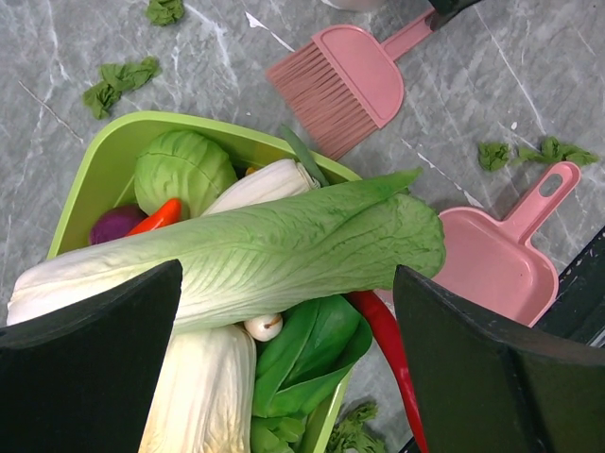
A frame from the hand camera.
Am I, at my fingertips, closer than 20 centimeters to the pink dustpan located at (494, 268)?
No
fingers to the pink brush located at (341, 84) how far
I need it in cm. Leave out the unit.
29.7
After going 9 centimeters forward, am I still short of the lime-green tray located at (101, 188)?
Yes
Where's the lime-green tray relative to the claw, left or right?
left
